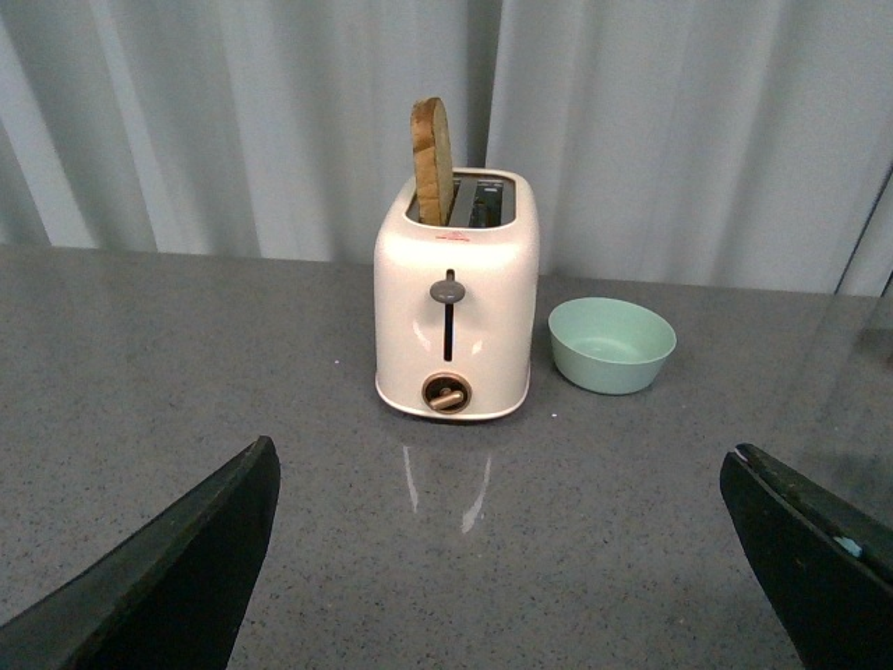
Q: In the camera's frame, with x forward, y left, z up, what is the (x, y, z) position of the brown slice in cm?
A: [43.2, 1.0, 14.4]
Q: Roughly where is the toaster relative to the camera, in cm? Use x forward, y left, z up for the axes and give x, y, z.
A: [38.4, -0.6, 4.1]
